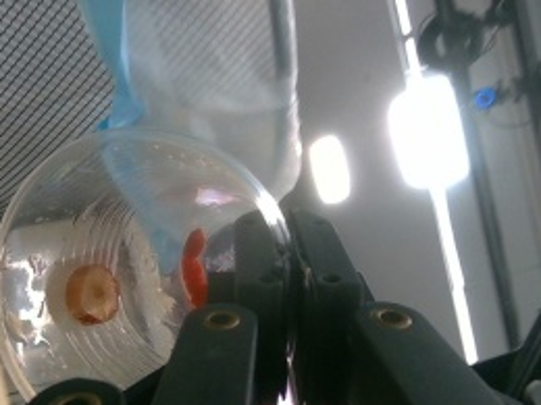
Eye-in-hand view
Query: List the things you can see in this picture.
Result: There are clear containers, a reddish piece, a round brownish-orange piece, a dark gripper, a mesh, something light blue and bright lights.
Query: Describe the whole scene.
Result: A dark gripper is at the rim of a clear container that has a reddish piece and a round brownish-orange piece showing in it. Behind it are another clear container, something light blue and a dark mesh. Bright lights shine from a grey ceiling on the right.
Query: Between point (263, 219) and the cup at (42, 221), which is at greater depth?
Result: cup at (42, 221)
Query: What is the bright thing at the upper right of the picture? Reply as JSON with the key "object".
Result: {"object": "ceiling light"}
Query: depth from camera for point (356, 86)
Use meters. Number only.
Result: 2.55
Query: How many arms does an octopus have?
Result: An octopus has eight arms.
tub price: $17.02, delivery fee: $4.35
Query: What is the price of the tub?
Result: $17.02
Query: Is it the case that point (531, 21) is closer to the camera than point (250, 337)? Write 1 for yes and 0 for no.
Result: 0
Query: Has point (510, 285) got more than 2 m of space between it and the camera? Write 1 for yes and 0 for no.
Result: 1
